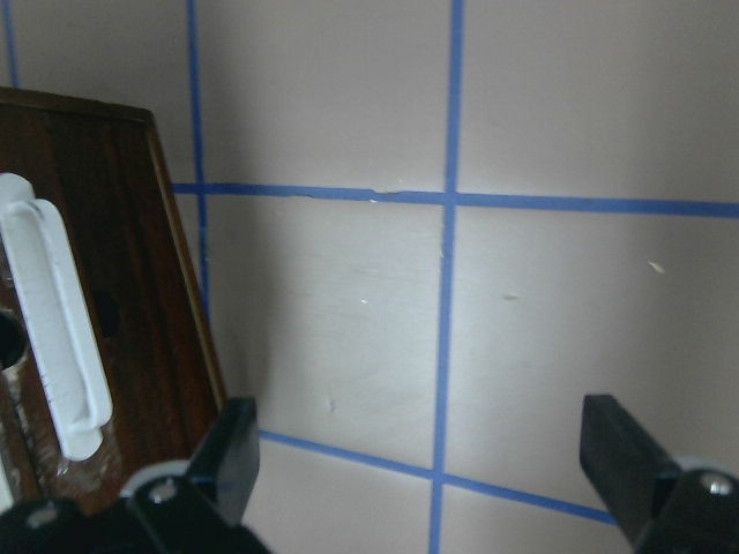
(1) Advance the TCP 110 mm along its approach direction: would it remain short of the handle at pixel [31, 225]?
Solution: yes
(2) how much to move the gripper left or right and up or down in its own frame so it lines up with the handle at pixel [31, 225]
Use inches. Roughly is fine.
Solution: left: 10 in, up: 1 in
